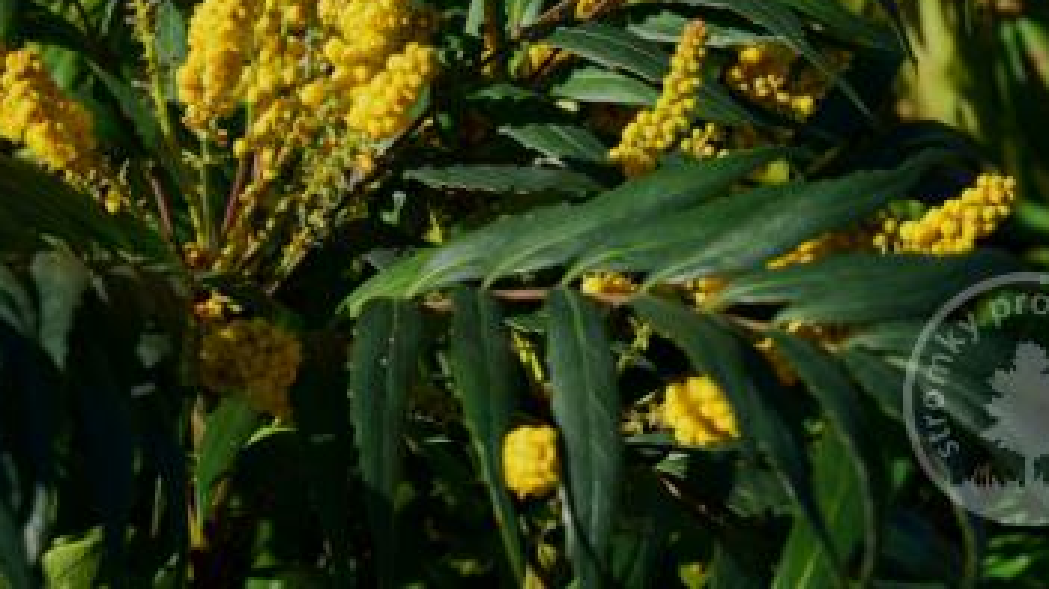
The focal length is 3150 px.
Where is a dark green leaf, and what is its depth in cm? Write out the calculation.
Position in the image: (563, 228)
Edge pixels: (351, 300), (775, 153)
Apparent span = √((775 − 351)² + (300 − 153)²) = 449 px
Physical span ≈ 13.1 cm
Depth = focal length × physical span / apparent span = 3150 × 13.1 / 449 = 91.9 cm
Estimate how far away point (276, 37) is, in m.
0.98
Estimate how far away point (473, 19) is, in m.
1.08
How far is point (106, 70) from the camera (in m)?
1.13
